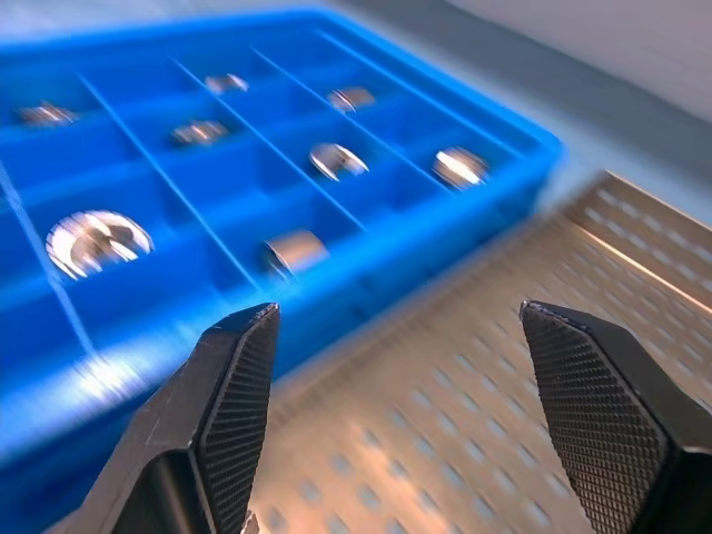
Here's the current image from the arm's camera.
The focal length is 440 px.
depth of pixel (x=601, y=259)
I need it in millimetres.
274
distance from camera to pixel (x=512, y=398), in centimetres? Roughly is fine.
20
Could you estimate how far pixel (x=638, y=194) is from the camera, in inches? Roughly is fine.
10
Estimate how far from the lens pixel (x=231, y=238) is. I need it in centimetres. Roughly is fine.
20
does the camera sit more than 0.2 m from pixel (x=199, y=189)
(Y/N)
Y
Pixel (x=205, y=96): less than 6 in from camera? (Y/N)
N
